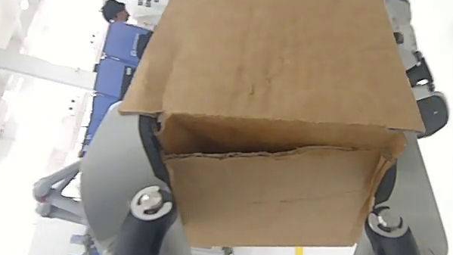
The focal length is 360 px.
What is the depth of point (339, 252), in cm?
180.0
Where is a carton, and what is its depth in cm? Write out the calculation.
Pixel: (277, 69)
Opposite edges: (119, 110), (418, 110)
Apparent size = 418 - 119 = 299 px
Real size ≈ 8.3 cm
Distance = focal length × real size / apparent size = 360 × 8.3 / 299 = 10.0 cm
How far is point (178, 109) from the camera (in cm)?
9.7
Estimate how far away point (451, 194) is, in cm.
54.7
